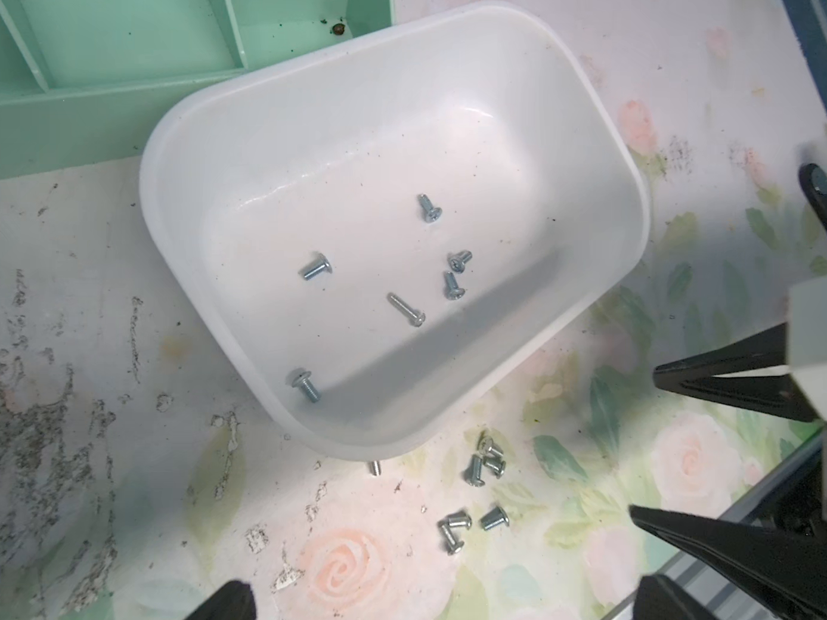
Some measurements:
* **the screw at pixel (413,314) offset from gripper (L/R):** left 2.1 centimeters
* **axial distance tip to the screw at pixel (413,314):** 16.4 centimeters
